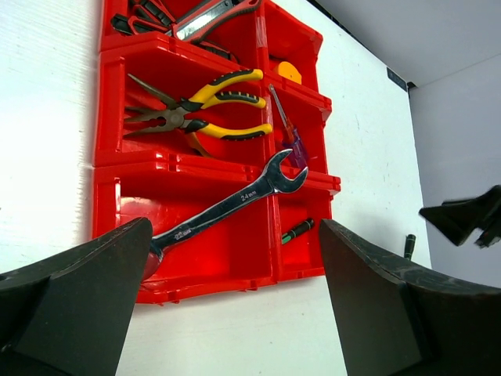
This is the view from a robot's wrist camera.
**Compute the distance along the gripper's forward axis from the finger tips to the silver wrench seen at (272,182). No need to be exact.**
about 0.14 m

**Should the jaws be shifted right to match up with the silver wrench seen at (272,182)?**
yes

